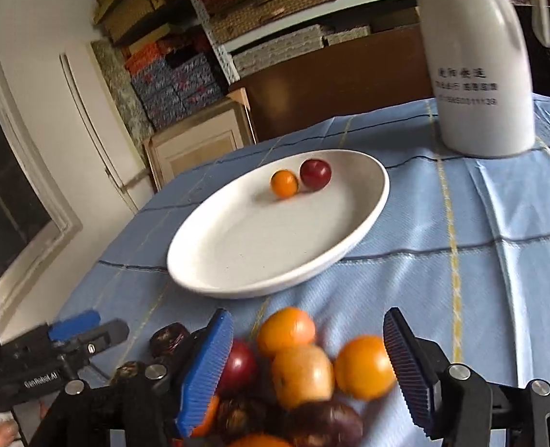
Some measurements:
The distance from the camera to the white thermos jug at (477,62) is 23.1 centimetres.
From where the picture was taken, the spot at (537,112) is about 30.7 centimetres away.
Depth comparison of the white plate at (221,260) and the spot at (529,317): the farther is the white plate at (221,260).
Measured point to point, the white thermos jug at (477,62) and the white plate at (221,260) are 36.3 centimetres apart.
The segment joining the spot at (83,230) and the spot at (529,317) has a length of 152.0 centimetres.
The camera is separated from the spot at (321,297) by 23.2 centimetres.
